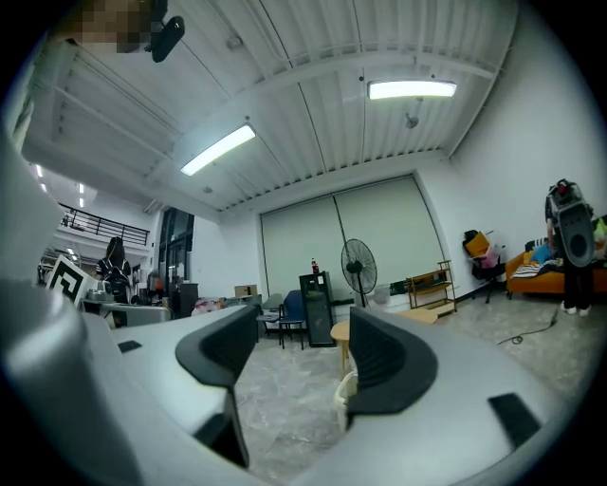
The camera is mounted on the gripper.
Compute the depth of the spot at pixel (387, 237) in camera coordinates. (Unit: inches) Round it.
Approx. 95 inches
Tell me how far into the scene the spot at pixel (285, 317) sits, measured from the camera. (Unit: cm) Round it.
Approx. 215 centimetres
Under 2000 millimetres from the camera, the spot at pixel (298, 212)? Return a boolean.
False
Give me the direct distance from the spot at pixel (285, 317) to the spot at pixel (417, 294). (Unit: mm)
Approx. 2056 millimetres
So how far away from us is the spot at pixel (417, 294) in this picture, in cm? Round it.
Approx. 167 centimetres
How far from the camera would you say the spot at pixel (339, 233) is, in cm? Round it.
Approx. 272 centimetres
